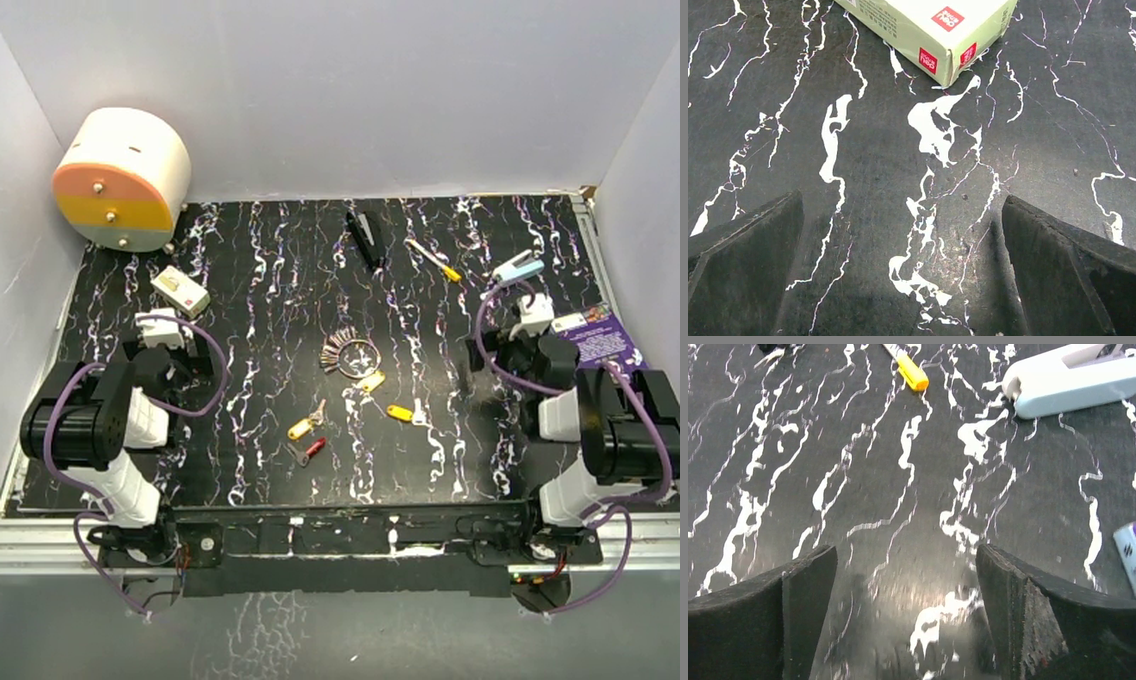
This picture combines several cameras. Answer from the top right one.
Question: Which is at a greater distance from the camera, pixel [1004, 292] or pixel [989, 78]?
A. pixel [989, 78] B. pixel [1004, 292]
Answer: A. pixel [989, 78]

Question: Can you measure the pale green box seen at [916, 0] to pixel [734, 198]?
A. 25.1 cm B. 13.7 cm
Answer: B. 13.7 cm

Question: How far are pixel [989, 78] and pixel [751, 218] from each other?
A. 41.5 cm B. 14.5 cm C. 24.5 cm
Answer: B. 14.5 cm

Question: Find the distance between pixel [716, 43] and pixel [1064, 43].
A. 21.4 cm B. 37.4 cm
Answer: A. 21.4 cm

